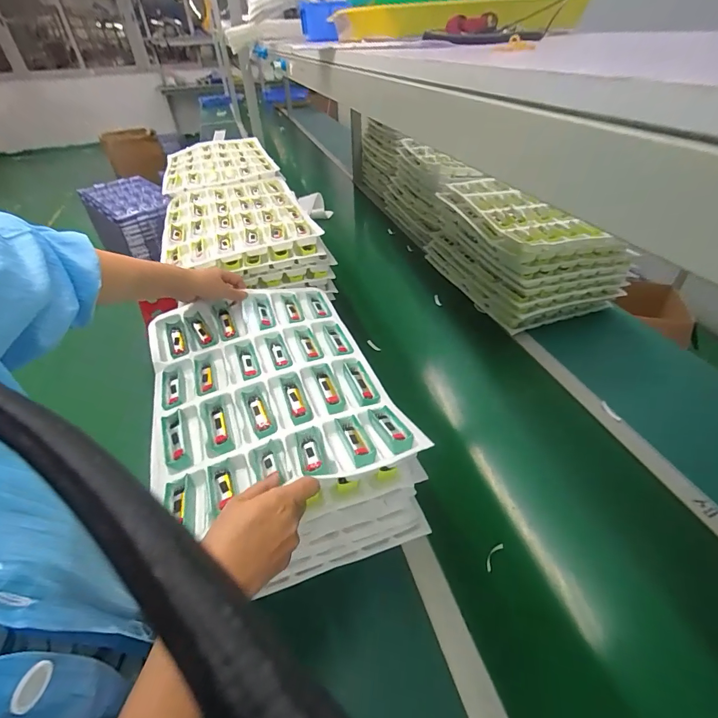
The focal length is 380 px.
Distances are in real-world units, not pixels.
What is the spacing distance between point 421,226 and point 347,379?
2.940ft

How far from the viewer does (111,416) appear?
2.851 ft

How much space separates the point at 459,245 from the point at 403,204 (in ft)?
1.506

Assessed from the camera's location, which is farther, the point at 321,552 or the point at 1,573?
the point at 321,552

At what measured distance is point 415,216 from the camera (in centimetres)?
134.4

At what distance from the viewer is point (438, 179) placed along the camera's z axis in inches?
45.86

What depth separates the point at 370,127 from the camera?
1708 millimetres

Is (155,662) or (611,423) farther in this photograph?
(611,423)

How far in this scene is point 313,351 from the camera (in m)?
0.613

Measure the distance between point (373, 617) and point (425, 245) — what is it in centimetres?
100.7

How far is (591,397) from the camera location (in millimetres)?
774

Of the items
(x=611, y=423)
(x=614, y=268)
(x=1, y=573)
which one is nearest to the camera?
(x=1, y=573)

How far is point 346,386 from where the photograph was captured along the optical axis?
58.0 cm

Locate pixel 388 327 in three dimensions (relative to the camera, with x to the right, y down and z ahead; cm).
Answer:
(10.7, -11.5, 140.2)

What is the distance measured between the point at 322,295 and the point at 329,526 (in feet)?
1.375

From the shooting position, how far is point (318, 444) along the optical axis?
47.1 centimetres

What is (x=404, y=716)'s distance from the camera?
490mm

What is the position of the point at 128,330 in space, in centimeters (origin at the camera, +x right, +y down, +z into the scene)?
(-55.4, -6.8, 91.6)

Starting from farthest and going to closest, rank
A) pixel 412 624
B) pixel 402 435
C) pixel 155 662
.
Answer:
1. pixel 412 624
2. pixel 402 435
3. pixel 155 662

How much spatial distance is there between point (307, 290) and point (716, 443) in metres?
0.910

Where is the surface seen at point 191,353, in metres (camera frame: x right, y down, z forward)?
(-0.275, -0.009, 0.626)

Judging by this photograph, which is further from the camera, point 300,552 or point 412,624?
point 412,624

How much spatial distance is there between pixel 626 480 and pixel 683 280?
1.590m
